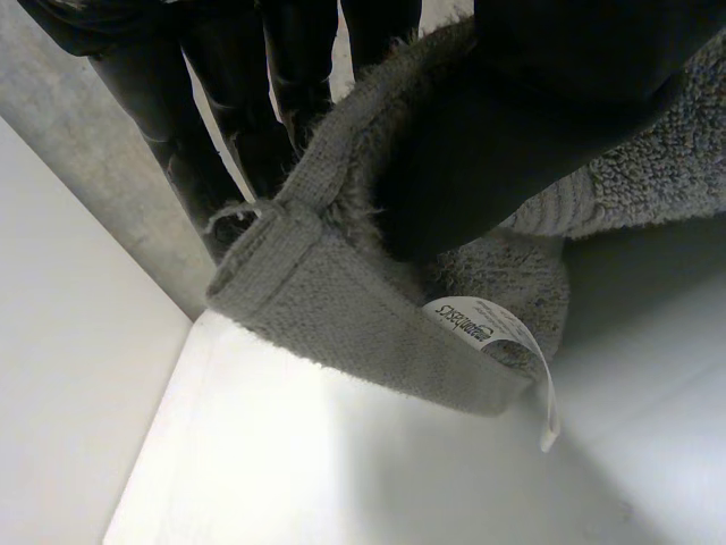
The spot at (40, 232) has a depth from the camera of 0.486 m.
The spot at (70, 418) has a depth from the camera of 0.377 m.
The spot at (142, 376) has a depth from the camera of 0.491 m.
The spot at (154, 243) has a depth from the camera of 0.645 m.
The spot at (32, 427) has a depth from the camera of 0.341 m.
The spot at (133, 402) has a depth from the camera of 0.453 m.
